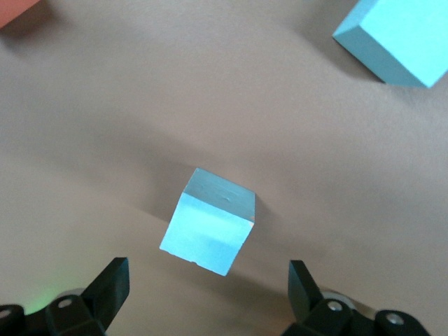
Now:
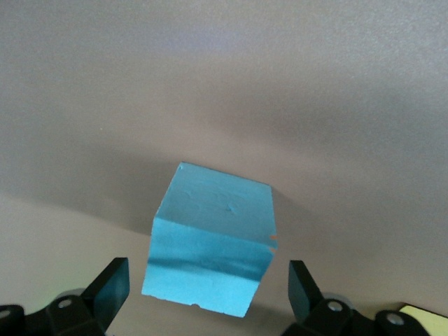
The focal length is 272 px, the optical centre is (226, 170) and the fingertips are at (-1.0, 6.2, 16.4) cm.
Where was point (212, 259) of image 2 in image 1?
[212, 227]
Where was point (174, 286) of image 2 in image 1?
[183, 245]
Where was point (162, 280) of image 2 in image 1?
[176, 239]
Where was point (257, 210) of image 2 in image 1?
[244, 203]
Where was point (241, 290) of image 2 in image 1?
[227, 252]
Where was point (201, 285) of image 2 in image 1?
[201, 246]
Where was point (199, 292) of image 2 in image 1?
[199, 252]
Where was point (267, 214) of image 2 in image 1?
[250, 206]
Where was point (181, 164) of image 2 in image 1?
[197, 169]
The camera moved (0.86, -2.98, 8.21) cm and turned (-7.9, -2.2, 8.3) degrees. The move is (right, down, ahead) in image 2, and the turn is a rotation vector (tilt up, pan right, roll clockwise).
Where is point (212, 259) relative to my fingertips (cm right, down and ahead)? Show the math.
Same point in image 1: (212, 227)
Lens distortion: small
Corrected for the turn = (212, 227) rotated by (7.9, 2.2, -8.3) degrees = (228, 189)
Disparity in y = 189 - 259 = -70 px
Pixels from centre = 189 - 170 = 19 px
Depth = (focal length · move down - pixels from centre · move ahead) / disparity = (272 · (-2.98) - 19 · 8.21) / (-70) = (-810.56 - 155.99) / (-70) = -966.55 / (-70) = 13.8 cm
Right of the camera = (x - centre x) · depth / focal length = (212 - 226) · 13.8 / 272 = -0.7 cm
Down from the camera = (y - centre y) · depth / focal length = (259 - 170) · 13.8 / 272 = 4.5 cm
From the fingertips = (right, down, depth) - fingertips = (-0.7, 4.5, 13.8) - (-1.0, 6.2, 16.4) = (0.3, -1.7, -2.6) cm
Between the fingers? no
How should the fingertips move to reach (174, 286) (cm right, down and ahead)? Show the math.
Same point in image 1: (183, 245)
Lens distortion: small
Corrected for the turn = (183, 245) rotated by (7.9, 2.2, -8.3) degrees = (203, 210)
Disparity in y = 210 - 286 = -76 px
Pixels from centre = 210 - 170 = 40 px
Depth = (focal length · move down - pixels from centre · move ahead) / disparity = (272 · (-2.98) - 40 · 8.21) / (-76) = (-810.56 - 328.4) / (-76) = -1138.96 / (-76) = 15.0 cm
Right of the camera = (x - centre x) · depth / focal length = (174 - 226) · 15.0 / 272 = -2.9 cm
Down from the camera = (y - centre y) · depth / focal length = (286 - 170) · 15.0 / 272 = 6.4 cm
From the fingertips = (right, down, depth) - fingertips = (-2.9, 6.4, 15.0) - (-1.0, 6.2, 16.4) = (-1.9, 0.2, -1.4) cm
Between the fingers? yes
